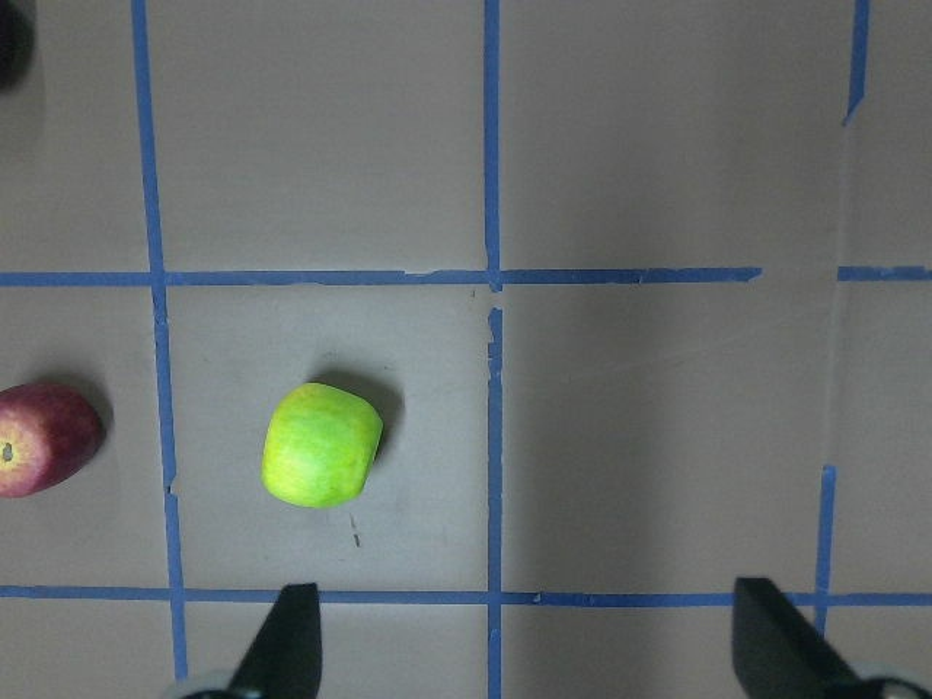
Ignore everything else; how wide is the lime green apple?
7 cm
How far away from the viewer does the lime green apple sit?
41 cm
